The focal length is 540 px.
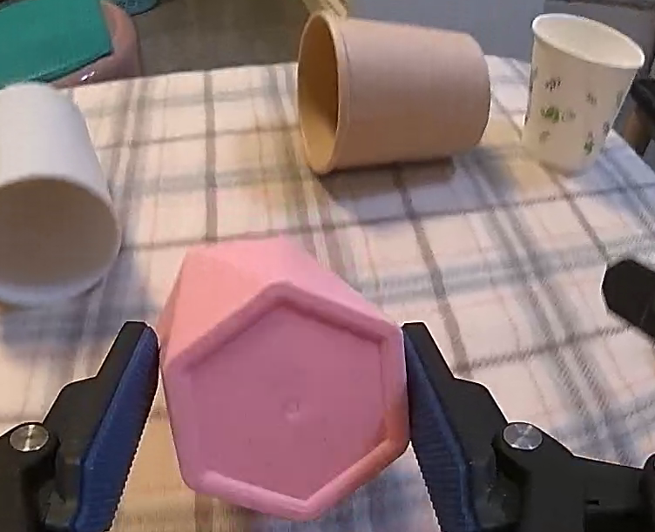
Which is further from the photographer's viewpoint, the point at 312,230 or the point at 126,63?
the point at 126,63

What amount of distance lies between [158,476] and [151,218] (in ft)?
0.458

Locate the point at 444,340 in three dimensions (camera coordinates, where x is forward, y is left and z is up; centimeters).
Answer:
(22.3, -5.0, -3.2)

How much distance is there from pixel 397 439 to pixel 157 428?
115 mm

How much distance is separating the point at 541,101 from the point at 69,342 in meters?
0.282

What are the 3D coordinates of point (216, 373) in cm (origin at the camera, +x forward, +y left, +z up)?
(10.1, 2.1, -2.1)

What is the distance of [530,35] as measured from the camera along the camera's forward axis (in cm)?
145.0

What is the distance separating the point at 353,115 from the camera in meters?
0.246

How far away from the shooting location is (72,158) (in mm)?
201

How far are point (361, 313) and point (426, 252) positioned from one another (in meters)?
0.159

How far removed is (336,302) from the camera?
0.106 meters

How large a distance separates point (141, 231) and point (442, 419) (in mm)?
209

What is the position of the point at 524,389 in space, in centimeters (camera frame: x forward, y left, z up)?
(20.6, -8.1, -5.2)

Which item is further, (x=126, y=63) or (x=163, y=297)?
(x=126, y=63)

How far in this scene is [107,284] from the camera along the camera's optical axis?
234 millimetres

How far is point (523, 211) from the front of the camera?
0.283m

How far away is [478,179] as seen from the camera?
0.984ft

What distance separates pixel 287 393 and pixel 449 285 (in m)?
0.157

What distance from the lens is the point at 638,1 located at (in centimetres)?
146.5

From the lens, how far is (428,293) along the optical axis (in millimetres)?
240

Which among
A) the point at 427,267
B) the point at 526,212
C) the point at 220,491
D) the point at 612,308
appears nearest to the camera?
the point at 220,491

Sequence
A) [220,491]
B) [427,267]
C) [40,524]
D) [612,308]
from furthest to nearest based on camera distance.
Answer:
[427,267] > [612,308] > [220,491] > [40,524]

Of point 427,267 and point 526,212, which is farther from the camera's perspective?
point 526,212
